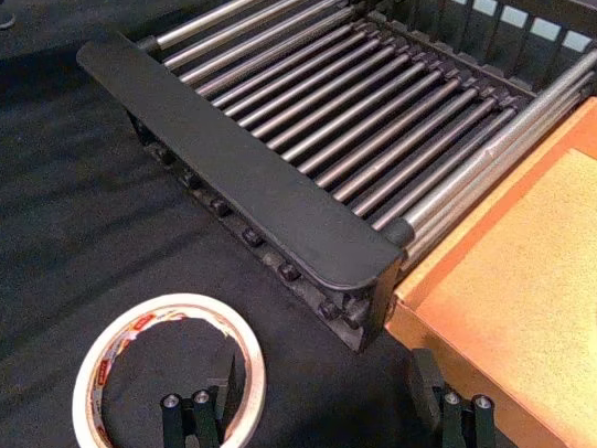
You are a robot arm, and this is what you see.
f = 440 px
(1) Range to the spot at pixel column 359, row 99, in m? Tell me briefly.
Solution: Close to 0.338 metres.
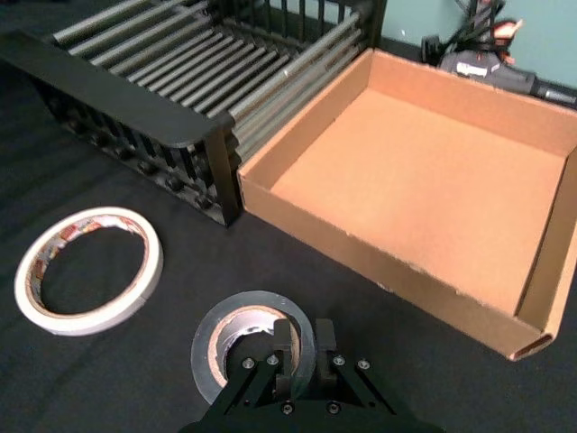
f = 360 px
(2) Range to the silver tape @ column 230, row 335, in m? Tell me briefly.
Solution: Close to 0.192 metres.
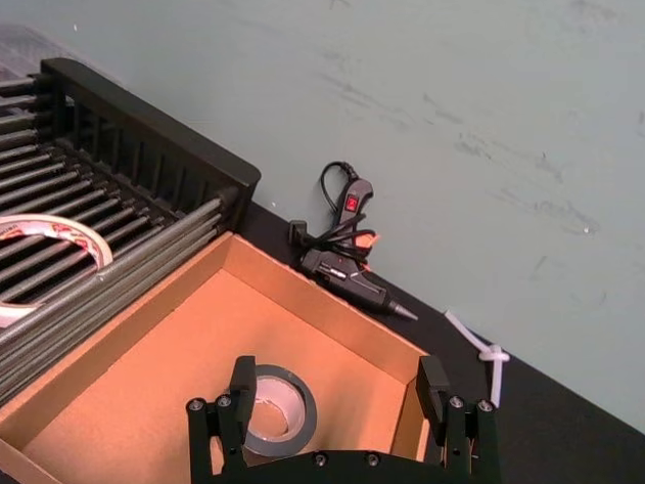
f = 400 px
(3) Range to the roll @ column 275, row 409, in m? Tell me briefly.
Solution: Close to 0.275 metres.
